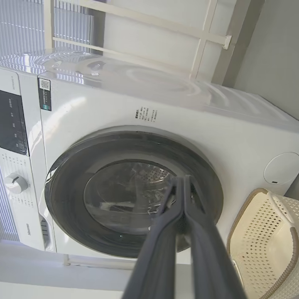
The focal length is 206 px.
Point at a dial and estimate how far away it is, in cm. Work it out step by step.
Position in the image: (15, 182)
Opposite edges: (10, 174), (21, 191)
Apparent size = √((21 - 10)² + (191 - 174)²) = 20 px
Physical size ≈ 5.4 cm
Distance from the camera = focal length × physical size / apparent size = 206 × 5.4 / 20 = 55.6 cm
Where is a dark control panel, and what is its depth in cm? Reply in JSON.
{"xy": [7, 120], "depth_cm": 44.7}
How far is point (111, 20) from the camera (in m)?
1.007
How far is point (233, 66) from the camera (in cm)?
104.9
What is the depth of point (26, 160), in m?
0.494
